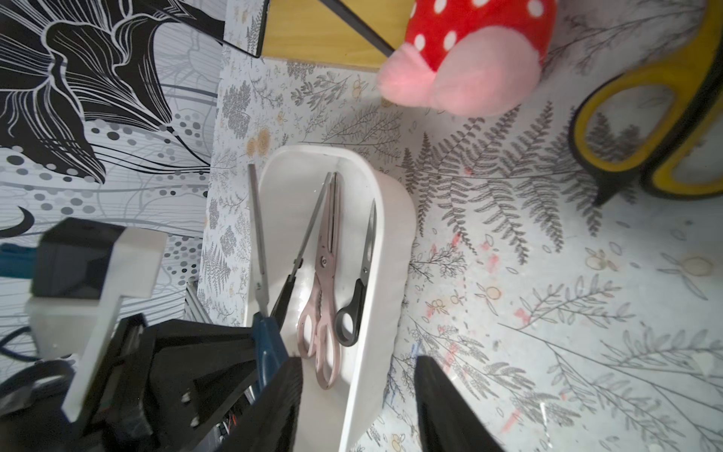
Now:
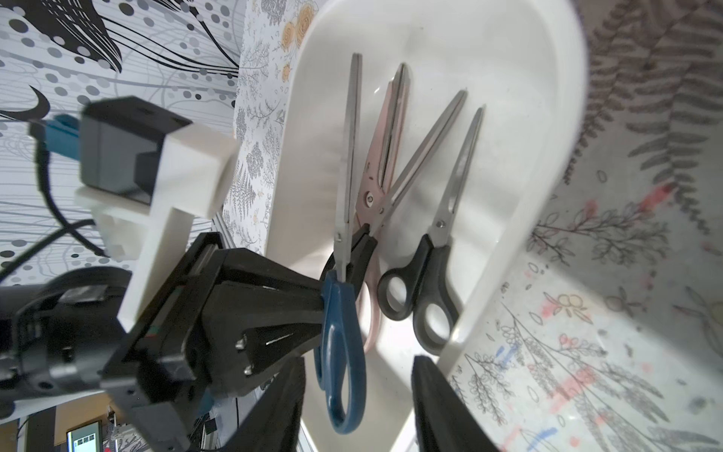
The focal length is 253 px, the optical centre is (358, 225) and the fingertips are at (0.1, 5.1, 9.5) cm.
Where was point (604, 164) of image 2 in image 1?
[434, 224]
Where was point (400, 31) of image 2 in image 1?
[332, 158]
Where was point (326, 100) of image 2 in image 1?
[284, 199]
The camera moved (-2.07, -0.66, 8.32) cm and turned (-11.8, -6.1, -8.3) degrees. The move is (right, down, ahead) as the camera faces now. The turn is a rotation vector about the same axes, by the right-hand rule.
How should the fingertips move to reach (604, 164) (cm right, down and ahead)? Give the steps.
In image 1: (434, 224)
Lens distortion: small
With the camera's turn undone = (434, 224) rotated by (11.8, 6.1, 8.3) degrees = (469, 184)
Shift in x = 469 - 604 = -135 px
Pixels from centre = 469 - 358 = 111 px
Depth = (focal length * move right - pixels from centre * move ahead) / shift = (253 * (-2.07) - 111 * 8.32) / (-135) = (-523.71 - 923.52) / (-135) = -1447.23 / (-135) = 10.7 cm
Right of the camera: about 10.4 cm
Down from the camera: about -2.4 cm
From the fingertips = (right, down, depth) - fingertips = (10.4, -2.4, 10.7) - (0.1, 5.1, 9.5) = (10.3, -7.5, 1.2) cm
Would the fingertips close on that exact spot? no
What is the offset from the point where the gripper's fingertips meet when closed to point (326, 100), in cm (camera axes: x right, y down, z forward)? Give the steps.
In image 1: (284, 199)
Lens distortion: small, but non-square pixels can throw off triangulation
Estimated depth: about 18.7 cm
Right of the camera: about -2.3 cm
Down from the camera: about -8.6 cm
From the fingertips = (right, down, depth) - fingertips = (-2.3, -8.6, 18.7) - (0.1, 5.1, 9.5) = (-2.4, -13.7, 9.2) cm
Would the fingertips close on that exact spot? no
